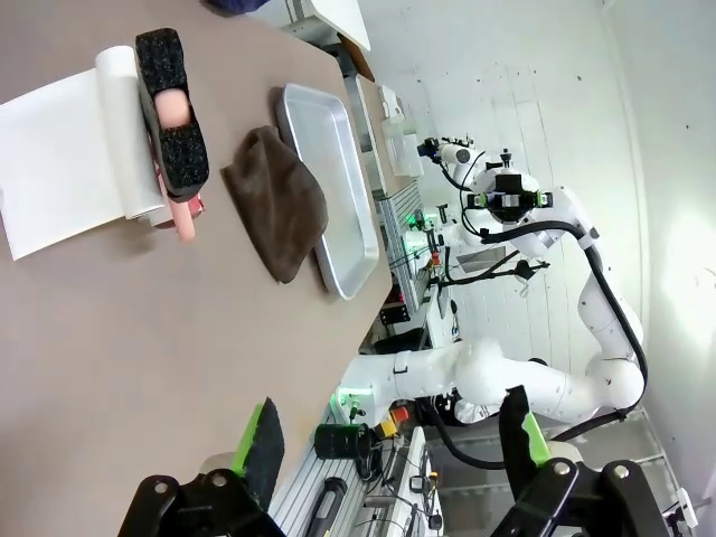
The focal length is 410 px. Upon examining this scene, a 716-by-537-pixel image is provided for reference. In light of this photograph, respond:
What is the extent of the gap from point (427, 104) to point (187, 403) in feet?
11.716

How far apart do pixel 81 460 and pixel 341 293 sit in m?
0.460

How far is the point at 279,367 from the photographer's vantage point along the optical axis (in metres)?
0.482

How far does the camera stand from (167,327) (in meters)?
0.321

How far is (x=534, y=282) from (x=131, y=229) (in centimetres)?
381.2

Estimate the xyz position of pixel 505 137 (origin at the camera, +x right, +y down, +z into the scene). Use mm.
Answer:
(1280, -1199, 3265)

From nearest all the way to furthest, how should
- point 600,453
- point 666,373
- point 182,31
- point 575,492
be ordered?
point 575,492
point 182,31
point 666,373
point 600,453

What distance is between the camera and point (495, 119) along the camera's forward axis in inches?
127.78

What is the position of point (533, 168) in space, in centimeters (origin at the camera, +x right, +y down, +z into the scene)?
(152.7, -92.7, 326.1)

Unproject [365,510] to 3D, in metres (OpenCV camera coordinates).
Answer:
(0.017, 0.611, 0.931)

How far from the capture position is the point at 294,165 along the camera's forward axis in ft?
1.694

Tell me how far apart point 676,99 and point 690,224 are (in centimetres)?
86.9

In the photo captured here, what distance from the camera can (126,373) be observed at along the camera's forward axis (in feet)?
0.890

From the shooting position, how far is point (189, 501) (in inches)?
3.31

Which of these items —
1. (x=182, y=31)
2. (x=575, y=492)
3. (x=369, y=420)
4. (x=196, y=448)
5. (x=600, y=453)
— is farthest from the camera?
(x=600, y=453)

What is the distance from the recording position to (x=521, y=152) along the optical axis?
3259 mm

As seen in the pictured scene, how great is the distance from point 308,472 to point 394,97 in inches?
88.54

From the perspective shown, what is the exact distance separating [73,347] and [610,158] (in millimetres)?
3783

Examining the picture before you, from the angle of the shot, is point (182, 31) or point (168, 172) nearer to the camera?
point (168, 172)

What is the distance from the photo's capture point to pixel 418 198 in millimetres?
2722

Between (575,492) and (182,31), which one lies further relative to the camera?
(182,31)

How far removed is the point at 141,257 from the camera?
306 mm

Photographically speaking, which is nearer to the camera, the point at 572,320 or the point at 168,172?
the point at 168,172
